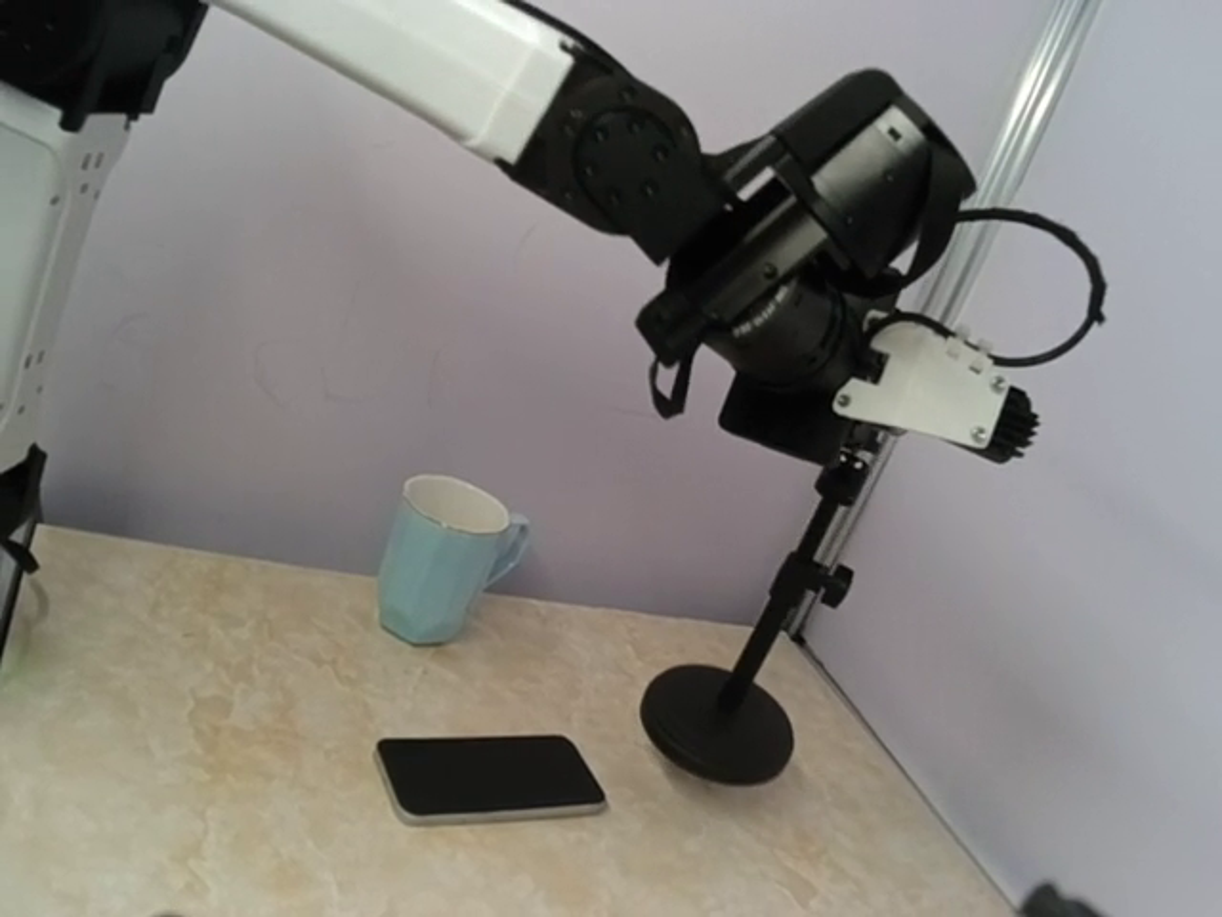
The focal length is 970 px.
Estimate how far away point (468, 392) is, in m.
0.799
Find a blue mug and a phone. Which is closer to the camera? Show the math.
Blue mug: pixel (455, 539), depth ≈ 67.4 cm
Phone: pixel (443, 782), depth ≈ 58.7 cm
Depths: 58.7 < 67.4
Answer: phone
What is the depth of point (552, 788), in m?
0.619
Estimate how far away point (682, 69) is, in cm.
73.4
